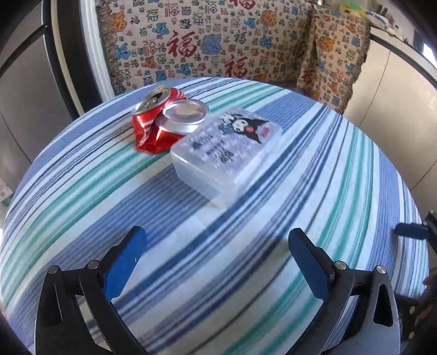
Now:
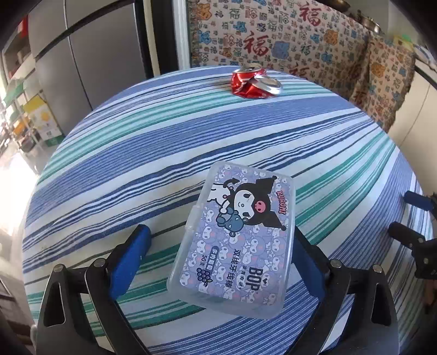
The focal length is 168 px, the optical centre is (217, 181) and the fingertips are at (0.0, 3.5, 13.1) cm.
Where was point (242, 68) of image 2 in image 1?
[144, 101]
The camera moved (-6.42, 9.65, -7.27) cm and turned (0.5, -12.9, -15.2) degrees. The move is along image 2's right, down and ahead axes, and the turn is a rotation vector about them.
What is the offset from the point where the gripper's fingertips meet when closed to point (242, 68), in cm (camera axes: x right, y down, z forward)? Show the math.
In image 1: (144, 101)
Lens distortion: too large to triangulate
Depth ≈ 24.6 cm
Right of the camera ≈ 4.5 cm
Down from the camera ≈ -19.8 cm
From the fingertips = (right, down, depth) − fingertips = (4.5, -19.8, 24.6) − (0.0, 3.5, 13.1) = (4.5, -23.3, 11.5) cm
Would closing now pinch that exact spot? no
